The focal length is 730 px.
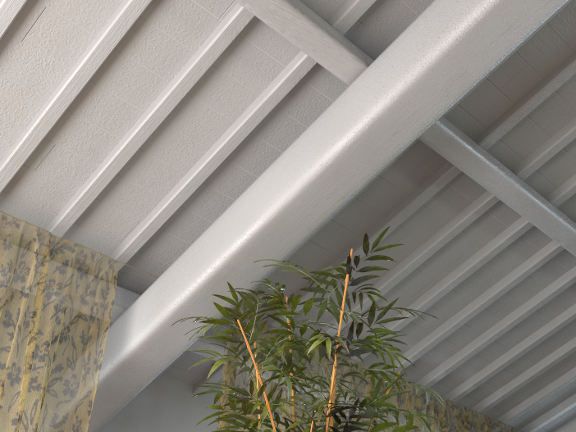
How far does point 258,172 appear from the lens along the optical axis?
13.5ft

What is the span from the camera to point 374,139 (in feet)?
11.2

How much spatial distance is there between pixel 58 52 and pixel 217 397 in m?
1.84

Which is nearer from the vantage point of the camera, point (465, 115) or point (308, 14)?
point (308, 14)

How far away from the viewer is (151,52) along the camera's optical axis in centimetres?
346

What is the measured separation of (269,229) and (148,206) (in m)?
0.85

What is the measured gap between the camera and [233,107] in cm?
379

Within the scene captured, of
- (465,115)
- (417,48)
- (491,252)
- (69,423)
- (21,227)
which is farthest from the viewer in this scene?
(21,227)

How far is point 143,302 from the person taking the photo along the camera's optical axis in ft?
13.4

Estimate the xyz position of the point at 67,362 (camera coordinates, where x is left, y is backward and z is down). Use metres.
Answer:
(2.96, -9.65, 1.97)

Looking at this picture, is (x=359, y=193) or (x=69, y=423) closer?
(x=359, y=193)

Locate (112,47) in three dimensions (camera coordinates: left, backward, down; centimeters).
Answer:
(80, -333, -78)

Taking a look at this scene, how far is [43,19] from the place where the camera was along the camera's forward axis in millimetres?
3227

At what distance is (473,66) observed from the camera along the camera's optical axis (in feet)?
10.7

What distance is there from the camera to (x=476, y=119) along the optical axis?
425 cm

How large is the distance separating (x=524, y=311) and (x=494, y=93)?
84.5 inches

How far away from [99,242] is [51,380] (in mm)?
5700

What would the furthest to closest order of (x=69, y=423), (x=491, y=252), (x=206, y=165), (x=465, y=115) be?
(x=69, y=423) > (x=491, y=252) > (x=465, y=115) > (x=206, y=165)

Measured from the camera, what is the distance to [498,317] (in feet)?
18.7

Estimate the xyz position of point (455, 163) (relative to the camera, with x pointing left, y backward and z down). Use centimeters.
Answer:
(-93, -408, -29)

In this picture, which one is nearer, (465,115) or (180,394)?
(465,115)

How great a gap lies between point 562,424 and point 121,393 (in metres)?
4.84

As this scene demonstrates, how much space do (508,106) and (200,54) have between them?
185 centimetres
